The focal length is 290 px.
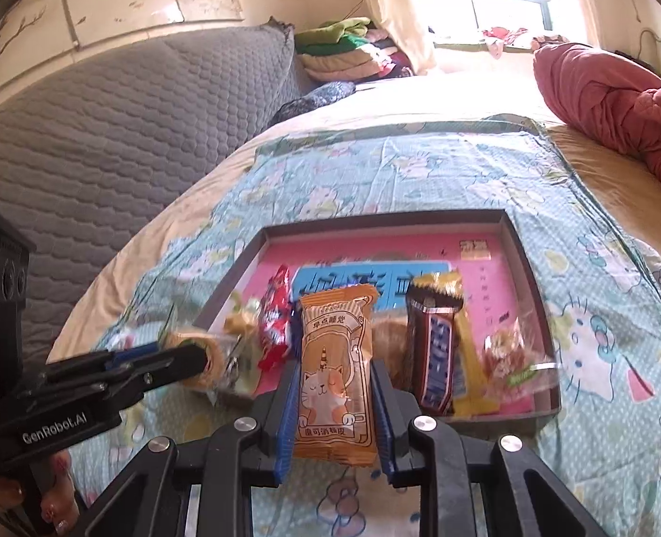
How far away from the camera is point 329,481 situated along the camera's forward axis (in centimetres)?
15.2

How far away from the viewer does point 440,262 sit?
0.277 m

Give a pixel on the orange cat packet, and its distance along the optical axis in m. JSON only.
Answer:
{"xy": [334, 369], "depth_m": 0.106}

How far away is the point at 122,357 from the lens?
5.54 inches

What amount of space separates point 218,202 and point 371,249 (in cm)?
38.6

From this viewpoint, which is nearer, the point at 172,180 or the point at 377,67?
the point at 172,180

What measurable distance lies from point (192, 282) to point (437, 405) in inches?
13.09

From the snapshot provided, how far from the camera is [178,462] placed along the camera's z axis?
59mm

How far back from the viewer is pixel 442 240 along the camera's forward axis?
0.300m

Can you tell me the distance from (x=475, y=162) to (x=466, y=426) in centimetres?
43.6

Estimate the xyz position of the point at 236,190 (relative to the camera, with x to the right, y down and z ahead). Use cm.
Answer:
(-20.0, -17.1, 58.6)

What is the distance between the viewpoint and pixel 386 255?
0.309m

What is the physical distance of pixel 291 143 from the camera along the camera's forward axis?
69.6cm

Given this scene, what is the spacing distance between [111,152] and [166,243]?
0.354m

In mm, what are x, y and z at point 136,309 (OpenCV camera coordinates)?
(-296, 55, 366)

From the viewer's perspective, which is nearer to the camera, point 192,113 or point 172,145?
point 172,145

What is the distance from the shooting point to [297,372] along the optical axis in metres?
0.108

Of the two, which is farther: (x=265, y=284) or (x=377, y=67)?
(x=377, y=67)
